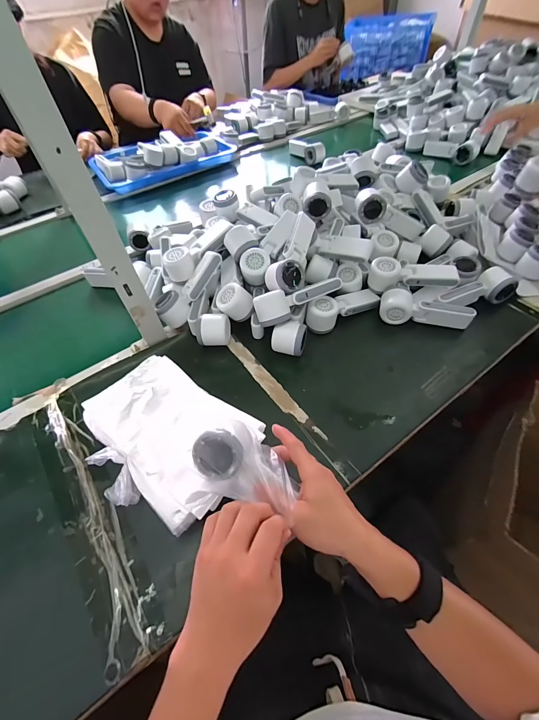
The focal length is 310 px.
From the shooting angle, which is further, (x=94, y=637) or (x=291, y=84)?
(x=291, y=84)

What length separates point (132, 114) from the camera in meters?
1.263

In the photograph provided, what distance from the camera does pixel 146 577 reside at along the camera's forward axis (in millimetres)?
385

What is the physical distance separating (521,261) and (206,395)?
0.736m

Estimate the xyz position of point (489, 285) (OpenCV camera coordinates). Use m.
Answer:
(0.433, -0.147, 0.616)

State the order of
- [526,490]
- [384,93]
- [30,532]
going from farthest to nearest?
[384,93] > [526,490] > [30,532]

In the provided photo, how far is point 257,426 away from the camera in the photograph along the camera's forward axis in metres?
0.459

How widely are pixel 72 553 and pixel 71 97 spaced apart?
1696mm

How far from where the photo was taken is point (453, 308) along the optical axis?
588 mm

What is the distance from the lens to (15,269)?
177.8cm

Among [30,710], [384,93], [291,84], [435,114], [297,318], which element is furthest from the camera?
[291,84]

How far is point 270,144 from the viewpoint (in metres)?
1.239

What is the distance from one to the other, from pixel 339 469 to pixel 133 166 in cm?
112.4

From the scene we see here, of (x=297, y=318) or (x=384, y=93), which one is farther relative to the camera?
(x=384, y=93)

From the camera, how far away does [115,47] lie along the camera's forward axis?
1.287 metres

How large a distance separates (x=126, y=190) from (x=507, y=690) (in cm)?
130.8

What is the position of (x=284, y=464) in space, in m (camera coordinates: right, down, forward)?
(0.017, 0.120, 0.360)

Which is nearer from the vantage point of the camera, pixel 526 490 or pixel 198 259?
pixel 198 259

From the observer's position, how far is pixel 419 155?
1.122m

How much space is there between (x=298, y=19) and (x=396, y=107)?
0.749 m

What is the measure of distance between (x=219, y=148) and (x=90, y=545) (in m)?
1.266

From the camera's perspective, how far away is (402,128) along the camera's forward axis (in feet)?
3.988

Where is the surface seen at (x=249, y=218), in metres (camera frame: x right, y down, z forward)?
(-0.043, -0.312, 0.688)
